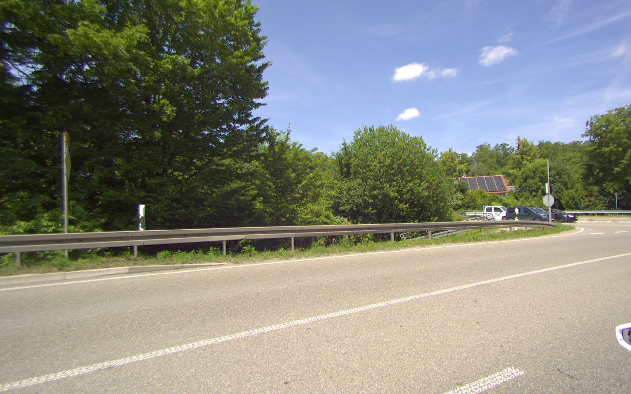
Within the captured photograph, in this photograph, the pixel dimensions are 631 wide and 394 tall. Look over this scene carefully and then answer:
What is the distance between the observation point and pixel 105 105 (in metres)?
9.10

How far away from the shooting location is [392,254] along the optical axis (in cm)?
903

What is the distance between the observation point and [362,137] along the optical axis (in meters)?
23.2

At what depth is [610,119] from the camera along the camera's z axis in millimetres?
45211

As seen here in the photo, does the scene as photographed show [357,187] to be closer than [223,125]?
No

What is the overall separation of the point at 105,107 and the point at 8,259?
170 inches

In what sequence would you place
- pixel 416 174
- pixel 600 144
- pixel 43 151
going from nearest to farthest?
pixel 43 151 < pixel 416 174 < pixel 600 144

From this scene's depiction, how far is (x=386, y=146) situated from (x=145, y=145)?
1687 centimetres

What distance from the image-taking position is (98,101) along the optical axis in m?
9.25

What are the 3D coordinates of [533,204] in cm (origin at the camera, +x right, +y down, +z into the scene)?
(3307, 78, 4967)

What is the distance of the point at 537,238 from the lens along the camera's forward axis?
13473 millimetres

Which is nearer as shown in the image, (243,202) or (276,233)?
(276,233)

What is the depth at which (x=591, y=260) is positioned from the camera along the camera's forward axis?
329 inches

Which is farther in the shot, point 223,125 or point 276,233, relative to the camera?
point 223,125

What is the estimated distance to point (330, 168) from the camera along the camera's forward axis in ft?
78.1

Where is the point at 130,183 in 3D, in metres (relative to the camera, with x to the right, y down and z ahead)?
(-5.73, -0.47, 9.93)

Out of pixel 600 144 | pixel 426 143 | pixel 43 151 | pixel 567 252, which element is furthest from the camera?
pixel 600 144

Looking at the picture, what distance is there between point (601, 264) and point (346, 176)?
1686cm

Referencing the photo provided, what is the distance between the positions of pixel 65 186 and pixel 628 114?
64096 mm

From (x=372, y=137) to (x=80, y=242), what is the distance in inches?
741

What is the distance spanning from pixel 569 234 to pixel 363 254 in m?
12.3

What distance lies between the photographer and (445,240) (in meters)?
12.1

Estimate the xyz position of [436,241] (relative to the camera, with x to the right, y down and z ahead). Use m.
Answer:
(4.31, 1.46, 11.73)
